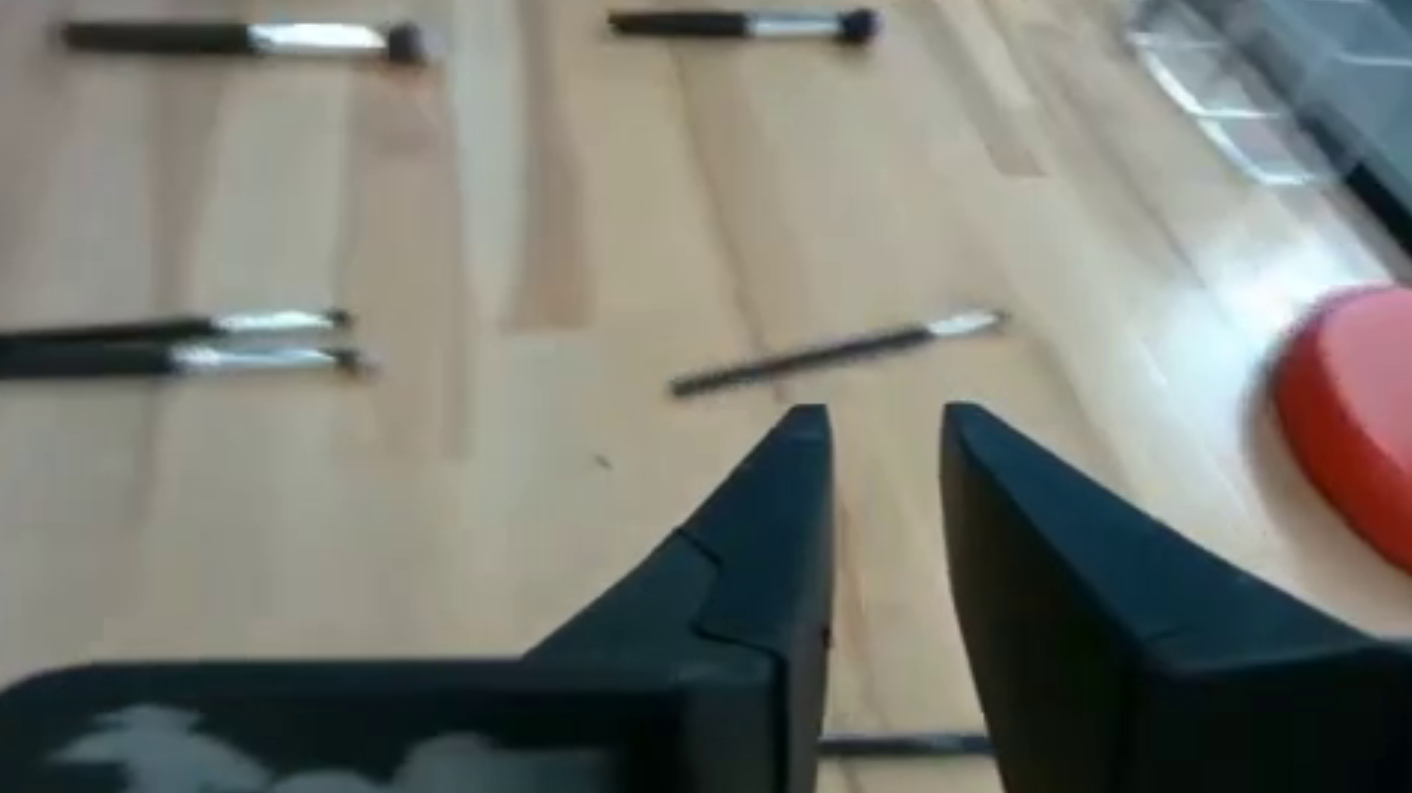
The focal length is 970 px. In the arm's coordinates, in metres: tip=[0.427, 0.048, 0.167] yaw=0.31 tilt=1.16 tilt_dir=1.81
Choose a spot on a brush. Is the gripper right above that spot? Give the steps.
Brush: pixel (839, 351)
Where the gripper would land: below the image
Error right in the image ≈ 0.028 m
Error up in the image ≈ 0.172 m
Image right, in the arm's axes = (cos(yaw), sin(yaw)) = (cos(0.31), sin(0.31)) = (0.952, 0.305)
Image up, in the arm's axes = (-sin(yaw), cos(yaw)) = (-0.305, 0.952)
Move = error right × image right + error up × image up = 0.028 × (0.952, 0.305) + 0.172 × (-0.305, 0.952) = (-0.026, 0.172) m
Target = tip + move = (0.427, 0.048) + (-0.026, 0.172) = (0.401, 0.220) m
Distance to move = √((-0.026)² + 0.172²) = 0.174 m
Lined up (within 0.02 m)? 0.174 ≥ 0.02, so no
